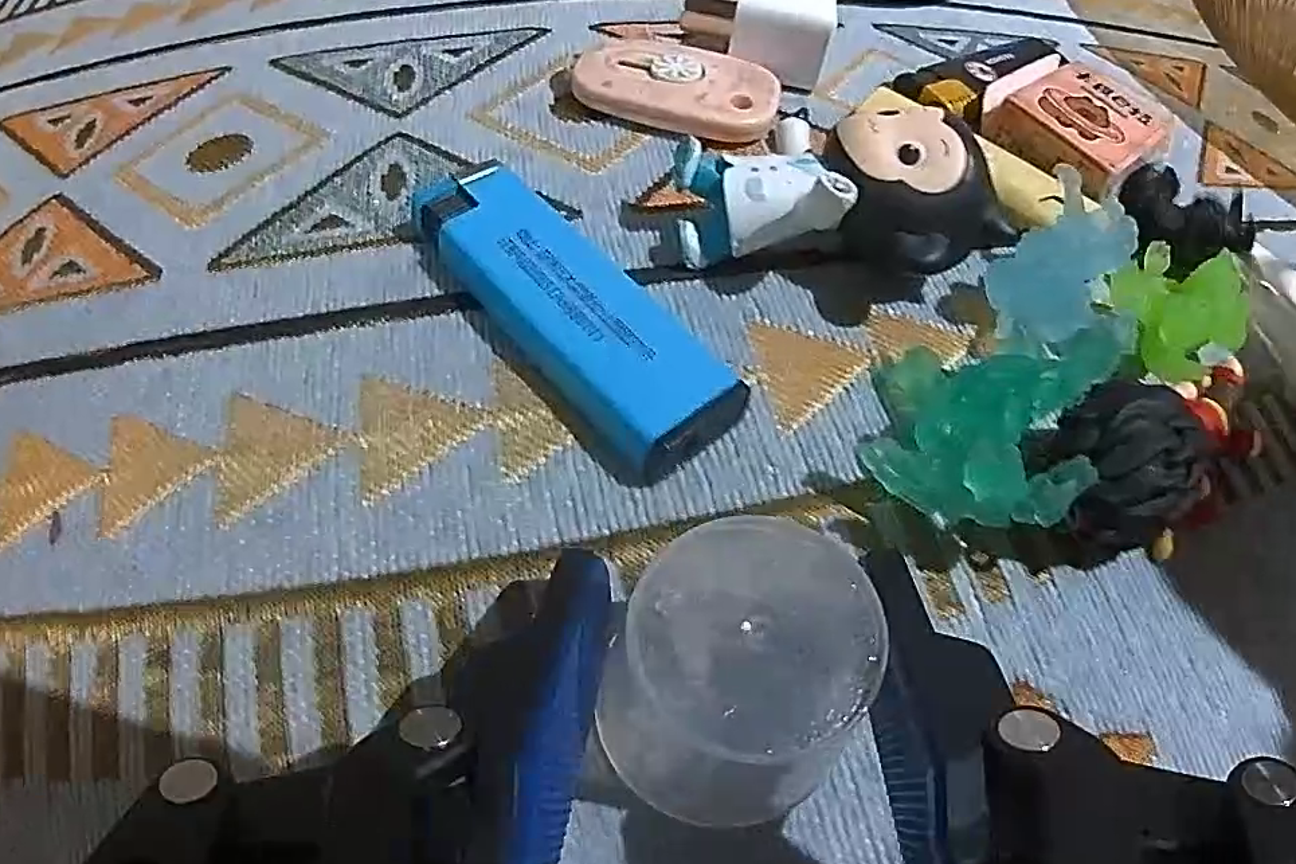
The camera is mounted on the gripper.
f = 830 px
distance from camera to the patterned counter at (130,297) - 14.8 cm
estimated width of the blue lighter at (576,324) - 2.7 cm
